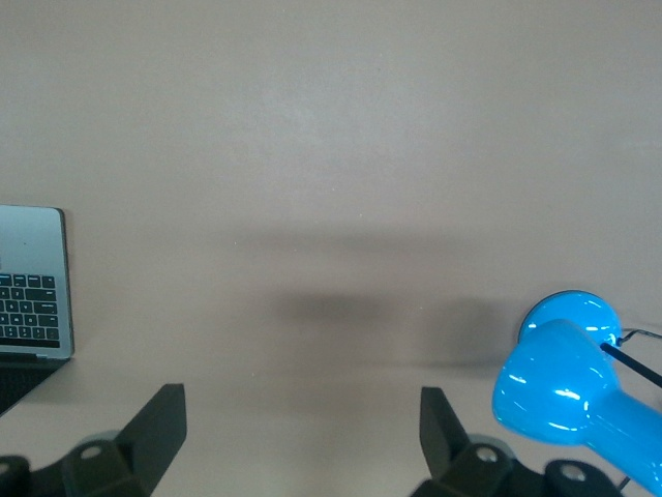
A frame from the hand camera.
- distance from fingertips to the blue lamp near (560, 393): 24.7 centimetres.
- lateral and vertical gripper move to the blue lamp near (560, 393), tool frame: 19.1 centimetres to the right and 7.1 centimetres down.
